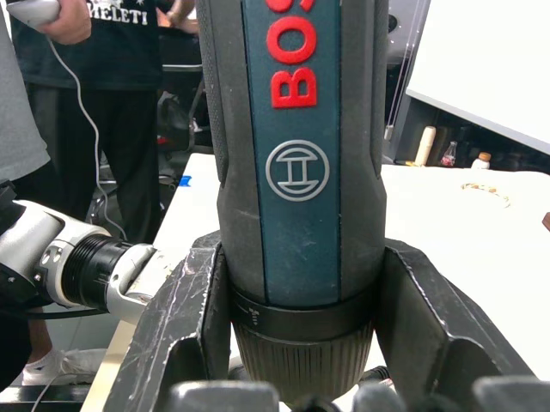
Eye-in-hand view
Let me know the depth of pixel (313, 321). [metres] roughly 0.072m
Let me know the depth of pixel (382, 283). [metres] roughly 0.079m
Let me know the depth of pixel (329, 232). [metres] roughly 0.066m
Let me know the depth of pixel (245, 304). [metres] roughly 0.075m
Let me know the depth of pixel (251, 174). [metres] roughly 0.064m
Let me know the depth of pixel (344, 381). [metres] roughly 0.084m
